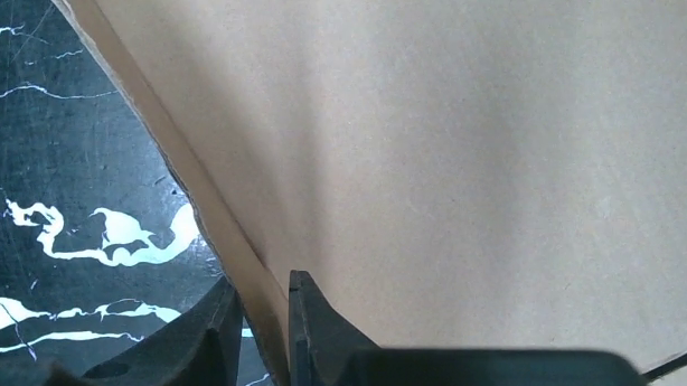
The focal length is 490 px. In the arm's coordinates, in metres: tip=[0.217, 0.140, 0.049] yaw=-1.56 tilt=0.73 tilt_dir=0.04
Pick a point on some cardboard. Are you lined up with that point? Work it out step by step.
Cardboard: pixel (454, 124)
Where the gripper would land if lowered straight down: (270, 258)
Offset right in the picture ≈ 0.067 m
Offset up in the picture ≈ 0.049 m
Picture right, in the arm's axes = (cos(yaw), sin(yaw)) = (cos(-1.56), sin(-1.56)) = (0.011, -1.000)
Picture up, in the arm's axes = (-sin(yaw), cos(yaw)) = (1.000, 0.011)
Move = offset right × picture right + offset up × picture up = 0.067 × (0.011, -1.000) + 0.049 × (1.000, 0.011) = (0.050, -0.066) m
Goal = tip + move = (0.217, 0.140) + (0.050, -0.066) = (0.267, 0.074) m
Length of the move = √(0.050² + (-0.066)²) = 0.083 m
Lined up (within 0.02 m)? 0.083 ≥ 0.02, so no
